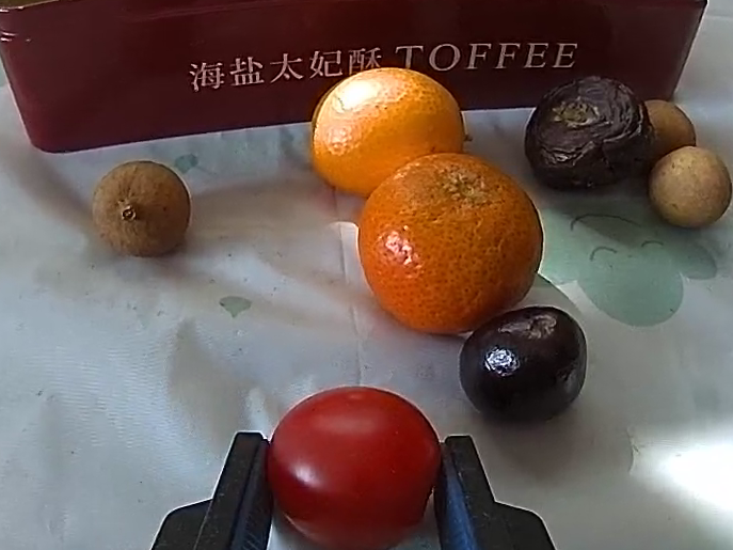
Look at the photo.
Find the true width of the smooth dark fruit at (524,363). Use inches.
1.1

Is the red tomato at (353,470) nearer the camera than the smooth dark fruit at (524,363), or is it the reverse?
red tomato

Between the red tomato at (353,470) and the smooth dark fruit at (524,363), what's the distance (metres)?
0.043

